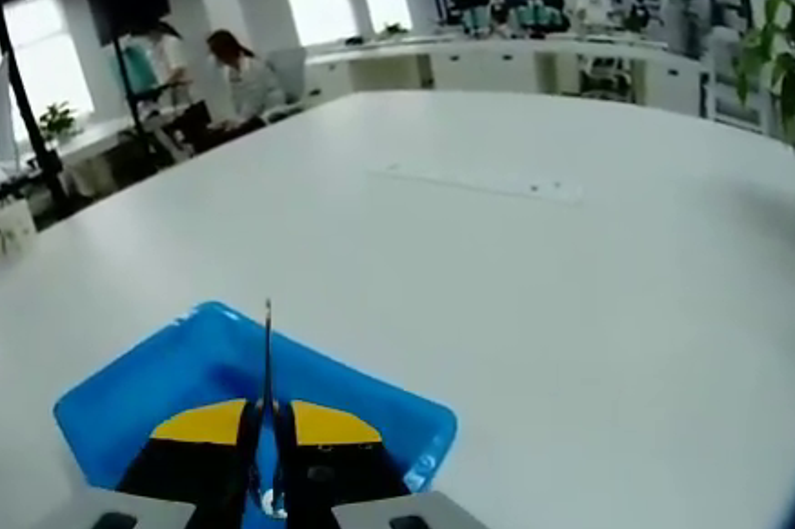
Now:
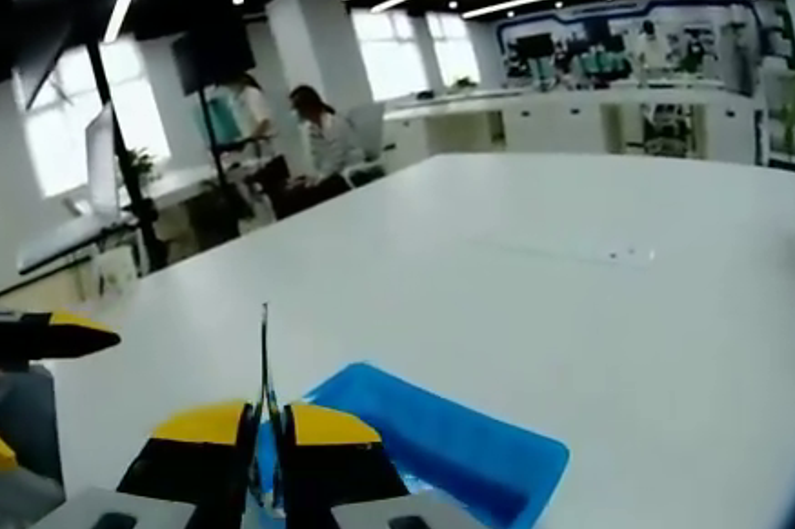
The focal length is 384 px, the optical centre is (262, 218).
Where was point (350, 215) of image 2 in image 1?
[258, 153]
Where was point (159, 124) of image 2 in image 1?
[81, 78]
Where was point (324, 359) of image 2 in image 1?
[199, 301]
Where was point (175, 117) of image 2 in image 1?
[95, 69]
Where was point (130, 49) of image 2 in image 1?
[51, 5]
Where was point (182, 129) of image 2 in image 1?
[102, 82]
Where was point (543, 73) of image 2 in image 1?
[477, 23]
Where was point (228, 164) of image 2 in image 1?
[146, 113]
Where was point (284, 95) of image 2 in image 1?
[202, 41]
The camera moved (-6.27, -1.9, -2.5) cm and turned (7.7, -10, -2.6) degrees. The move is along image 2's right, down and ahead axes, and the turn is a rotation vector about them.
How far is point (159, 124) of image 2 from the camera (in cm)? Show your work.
Match in image 1: (81, 78)
Lens distortion: too large to triangulate
Depth by eye ≈ 427.4 cm
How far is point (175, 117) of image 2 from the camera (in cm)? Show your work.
Match in image 1: (95, 69)
Lens distortion: too large to triangulate
Depth by eye ≈ 434.2 cm
